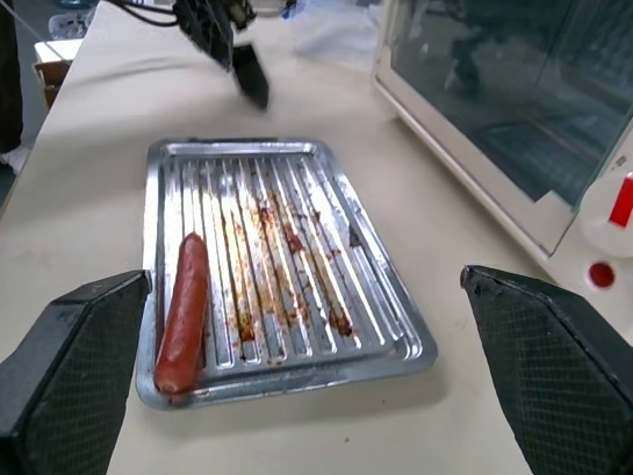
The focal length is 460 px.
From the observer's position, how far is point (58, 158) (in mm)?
329

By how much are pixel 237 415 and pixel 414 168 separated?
262 millimetres

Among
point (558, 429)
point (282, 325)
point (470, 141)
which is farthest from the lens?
point (470, 141)

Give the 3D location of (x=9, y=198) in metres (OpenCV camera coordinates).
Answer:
(-0.203, -0.026, 0.290)

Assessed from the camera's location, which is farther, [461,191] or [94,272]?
[461,191]

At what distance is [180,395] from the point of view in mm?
191

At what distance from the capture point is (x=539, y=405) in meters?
0.075

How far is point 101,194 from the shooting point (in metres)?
0.302

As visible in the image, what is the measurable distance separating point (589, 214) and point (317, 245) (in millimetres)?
144

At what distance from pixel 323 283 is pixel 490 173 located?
14.3 cm

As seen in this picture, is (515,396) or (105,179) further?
(105,179)

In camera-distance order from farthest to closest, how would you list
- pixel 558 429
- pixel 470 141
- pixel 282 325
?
pixel 470 141 → pixel 282 325 → pixel 558 429

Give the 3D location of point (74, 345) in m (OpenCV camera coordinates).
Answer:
(-0.035, 0.016, 0.064)

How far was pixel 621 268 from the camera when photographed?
0.227 meters

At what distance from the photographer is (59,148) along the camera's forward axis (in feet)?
1.115

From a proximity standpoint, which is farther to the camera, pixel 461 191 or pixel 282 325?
pixel 461 191

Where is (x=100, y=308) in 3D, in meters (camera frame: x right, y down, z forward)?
(-0.036, 0.012, 0.074)

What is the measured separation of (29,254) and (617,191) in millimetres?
302

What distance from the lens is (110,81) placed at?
0.439m

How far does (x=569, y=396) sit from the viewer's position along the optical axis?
6.9cm

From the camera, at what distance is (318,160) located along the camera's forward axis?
36.4 centimetres

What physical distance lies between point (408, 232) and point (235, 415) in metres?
0.177

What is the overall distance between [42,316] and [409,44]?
390 mm
